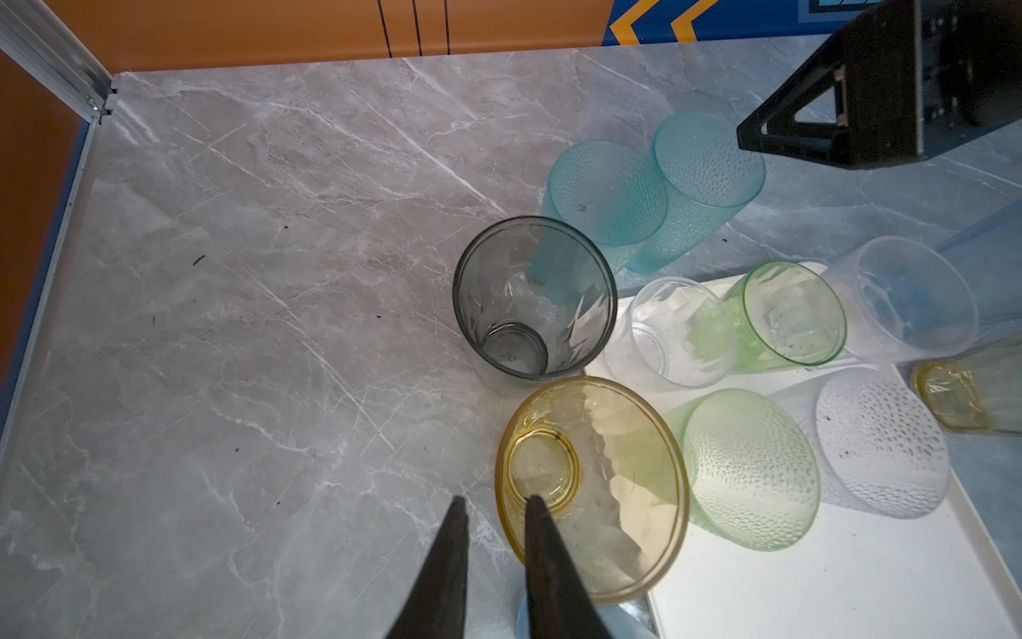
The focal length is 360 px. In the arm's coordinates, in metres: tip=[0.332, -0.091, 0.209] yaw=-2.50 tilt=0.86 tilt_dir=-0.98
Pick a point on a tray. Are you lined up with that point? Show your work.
Tray: pixel (829, 581)
Going straight down, the gripper lands at: (480, 488)
Gap right in the image ~ 0.260 m
Gap up in the image ~ -0.060 m
Image right, in the arm's axes = (cos(yaw), sin(yaw)) = (cos(-2.50), sin(-2.50)) = (-0.801, -0.598)
Image up, in the arm's axes = (-sin(yaw), cos(yaw)) = (0.598, -0.801)
Move = gap right * image right + gap up * image up = 0.260 * (-0.801, -0.598) + (-0.060) * (0.598, -0.801) = (-0.244, -0.107) m
Goal = tip + move = (0.332, -0.091) + (-0.244, -0.107) = (0.088, -0.198) m
Length of the move = sqrt((-0.244)**2 + (-0.107)**2) = 0.266 m
Lined up (within 0.02 m)? 0.266 >= 0.02, so no
